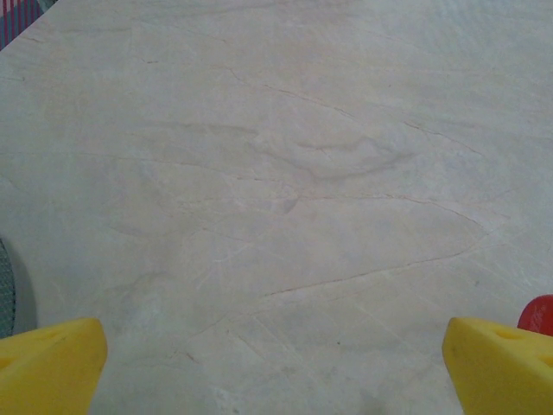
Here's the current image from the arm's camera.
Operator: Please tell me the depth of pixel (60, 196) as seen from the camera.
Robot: 18.9 centimeters
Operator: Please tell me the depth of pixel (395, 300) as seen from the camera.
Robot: 15.2 centimeters
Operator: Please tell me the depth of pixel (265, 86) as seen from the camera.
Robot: 24.9 centimeters
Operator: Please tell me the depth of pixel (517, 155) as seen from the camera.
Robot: 20.5 centimeters
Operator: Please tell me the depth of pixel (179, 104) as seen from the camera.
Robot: 23.8 centimeters
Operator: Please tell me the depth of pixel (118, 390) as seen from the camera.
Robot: 13.1 centimeters
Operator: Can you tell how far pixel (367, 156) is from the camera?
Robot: 20.5 centimeters
